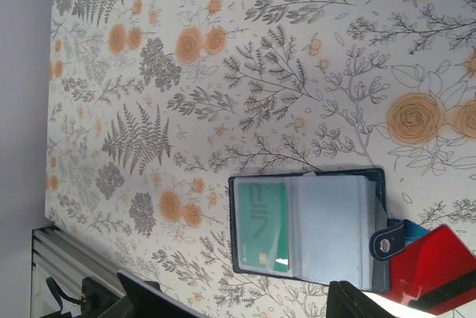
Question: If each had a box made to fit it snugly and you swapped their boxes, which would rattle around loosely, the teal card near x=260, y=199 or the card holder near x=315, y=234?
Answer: The teal card.

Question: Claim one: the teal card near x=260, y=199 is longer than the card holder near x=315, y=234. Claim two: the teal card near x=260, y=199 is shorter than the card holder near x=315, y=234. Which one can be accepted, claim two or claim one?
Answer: Claim two.

